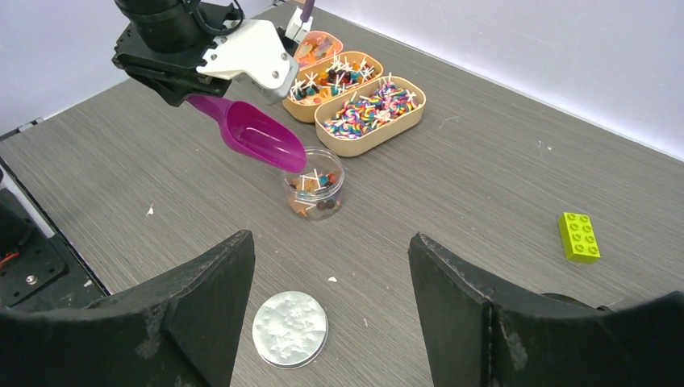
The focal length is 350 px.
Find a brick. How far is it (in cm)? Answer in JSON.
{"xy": [580, 236], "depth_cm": 44.1}
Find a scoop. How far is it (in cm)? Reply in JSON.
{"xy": [258, 134], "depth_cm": 43.3}
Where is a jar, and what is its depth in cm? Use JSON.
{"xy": [314, 173], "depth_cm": 49.0}
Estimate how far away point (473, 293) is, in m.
0.081
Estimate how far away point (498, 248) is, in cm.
45.6
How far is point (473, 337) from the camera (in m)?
0.080
